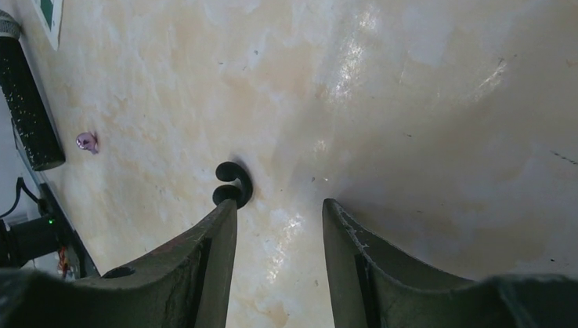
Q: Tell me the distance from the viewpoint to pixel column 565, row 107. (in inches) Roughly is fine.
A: Roughly 3 inches
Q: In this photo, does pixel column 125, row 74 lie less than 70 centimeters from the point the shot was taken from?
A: Yes
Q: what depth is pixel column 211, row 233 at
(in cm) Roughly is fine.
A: Roughly 10 centimeters
